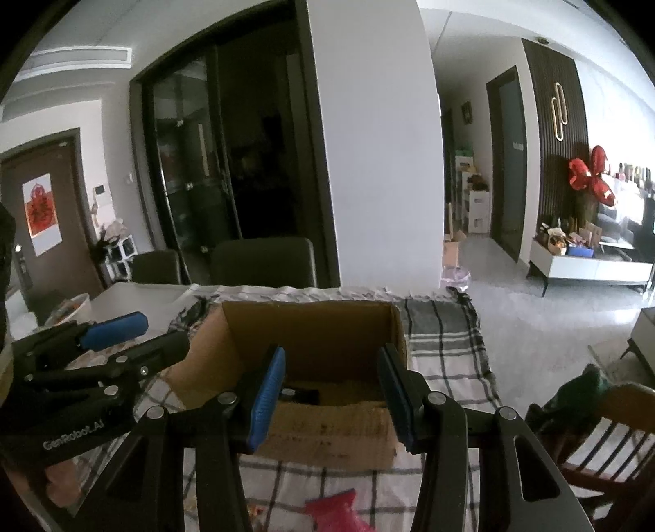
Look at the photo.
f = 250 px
Looking at pixel 208,160 and pixel 441,343, the one further back is pixel 208,160.
In camera coordinates, pixel 367,254 has a depth of 4.5ft.
The camera sees pixel 486,108 at a depth of 7.3ft.
